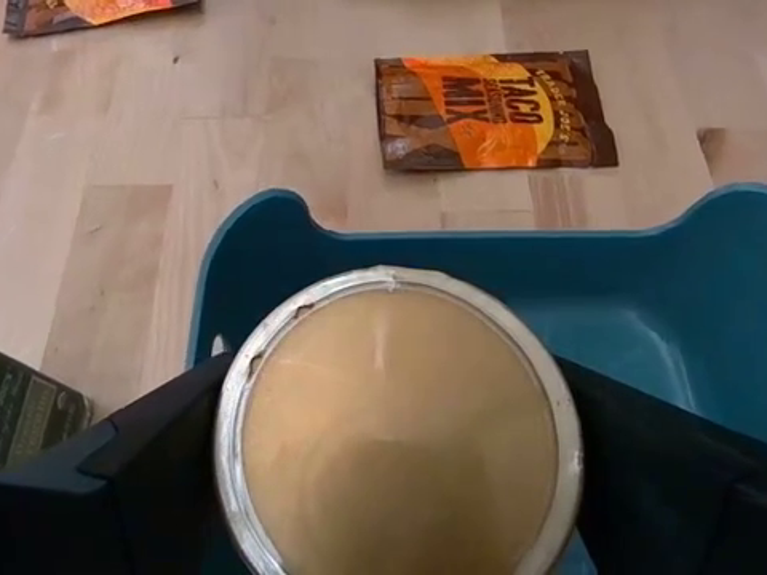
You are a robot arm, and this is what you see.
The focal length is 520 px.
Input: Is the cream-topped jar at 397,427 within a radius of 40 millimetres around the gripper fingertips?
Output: yes
